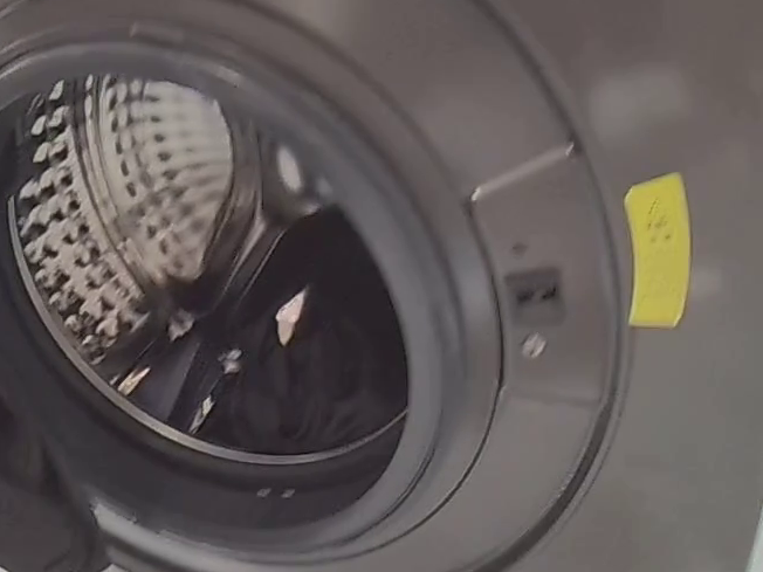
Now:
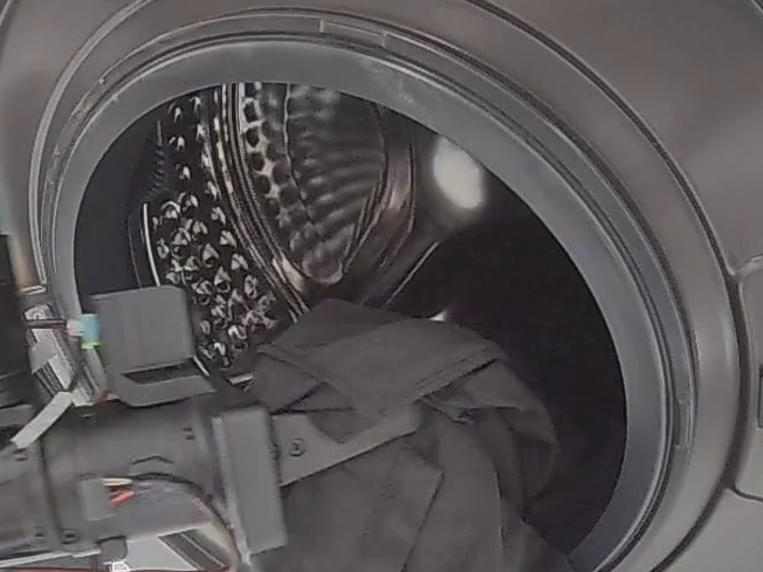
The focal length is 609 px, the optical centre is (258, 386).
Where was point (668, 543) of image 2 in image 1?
[467, 448]
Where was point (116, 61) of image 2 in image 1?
out of view
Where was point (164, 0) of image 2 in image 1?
[14, 15]
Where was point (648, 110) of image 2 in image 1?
[381, 77]
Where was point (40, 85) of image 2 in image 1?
out of view
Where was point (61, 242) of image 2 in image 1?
out of view
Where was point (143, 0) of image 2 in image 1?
out of view
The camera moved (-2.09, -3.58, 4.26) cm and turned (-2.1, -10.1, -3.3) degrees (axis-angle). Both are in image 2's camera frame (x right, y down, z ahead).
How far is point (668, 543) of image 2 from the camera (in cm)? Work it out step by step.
Same point in image 1: (467, 448)
Lens distortion: too large to triangulate
Estimated depth ≈ 20.8 cm
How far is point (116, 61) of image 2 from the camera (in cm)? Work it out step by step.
Same point in image 1: out of view, so can't triangulate
Estimated depth ≈ 21.4 cm
